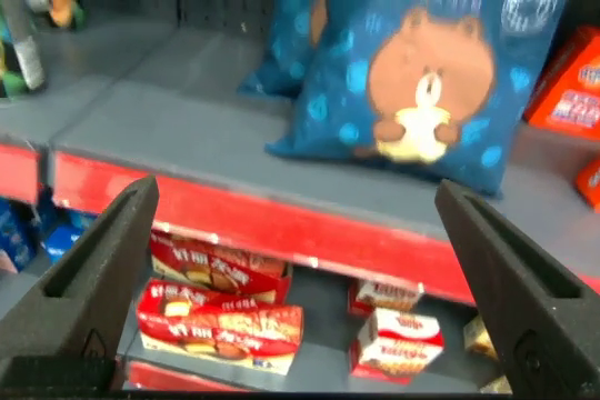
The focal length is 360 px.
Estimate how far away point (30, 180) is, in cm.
27.0
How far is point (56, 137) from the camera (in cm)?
27.4
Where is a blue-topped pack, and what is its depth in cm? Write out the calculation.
Location: (427, 66)
Edge pixels: (313, 58), (527, 97)
Span in the image = sqrt((527 - 313)^2 + (97 - 58)^2) = 218 px
Real span: about 15.3 cm
Distance = focal length * real span / span in the image = 360 * 15.3 / 218 = 25.3 cm
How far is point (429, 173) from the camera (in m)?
0.281
